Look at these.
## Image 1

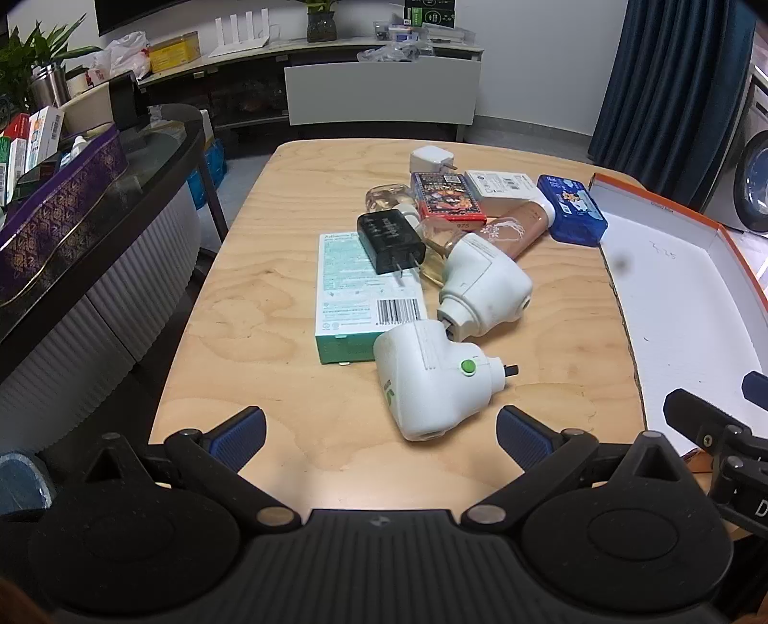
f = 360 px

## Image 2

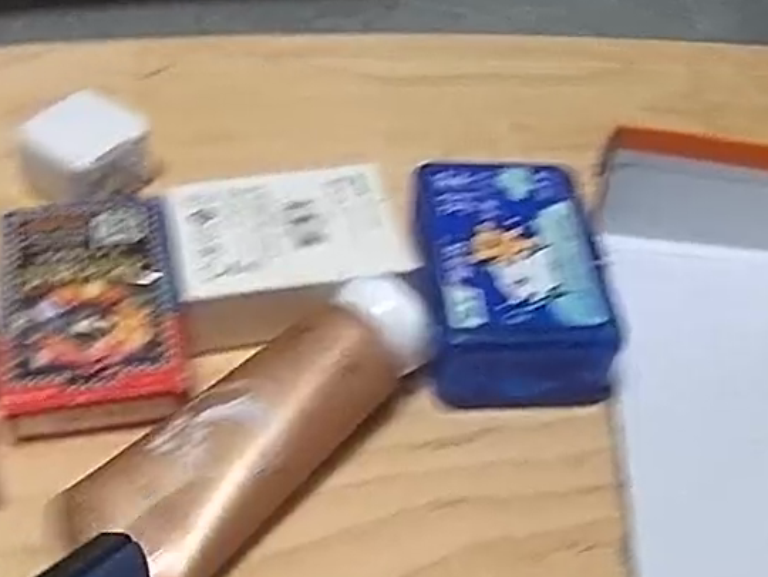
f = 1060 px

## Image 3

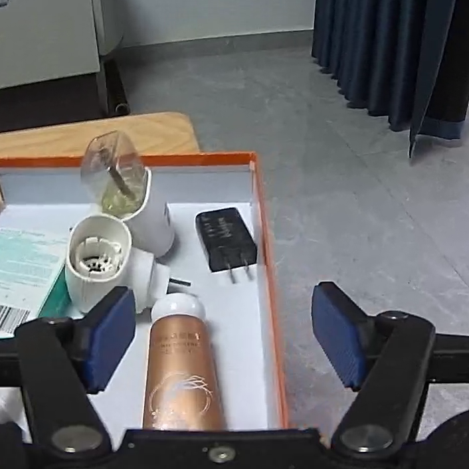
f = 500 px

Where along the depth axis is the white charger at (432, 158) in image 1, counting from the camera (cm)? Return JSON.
{"estimate_cm": 36.8}

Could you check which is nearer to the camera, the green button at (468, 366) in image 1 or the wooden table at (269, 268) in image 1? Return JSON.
{"estimate": "green button"}

